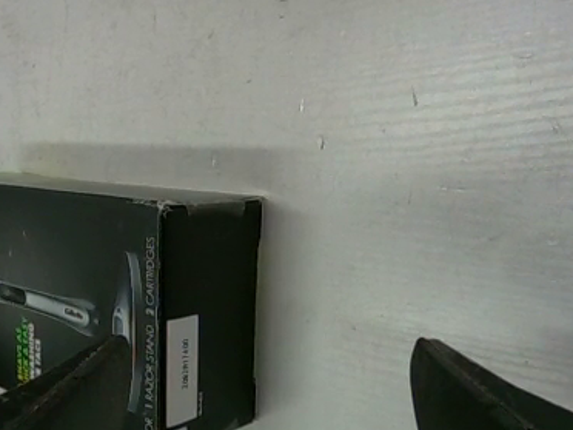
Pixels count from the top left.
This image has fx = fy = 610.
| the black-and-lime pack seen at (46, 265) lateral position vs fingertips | Left: 88 mm |
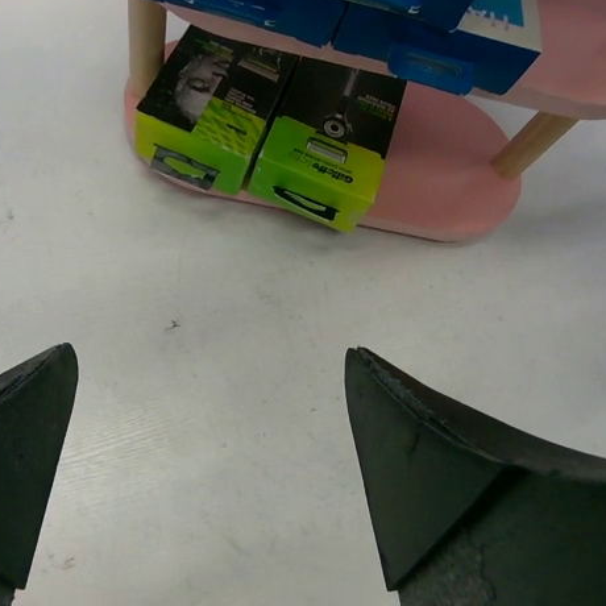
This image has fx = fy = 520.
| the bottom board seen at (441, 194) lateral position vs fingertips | Right: 200 mm |
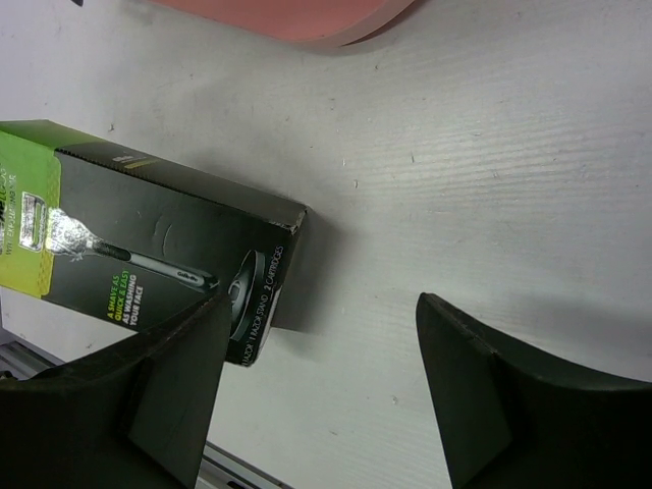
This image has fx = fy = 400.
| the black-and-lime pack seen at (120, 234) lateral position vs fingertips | Left: 112 mm |
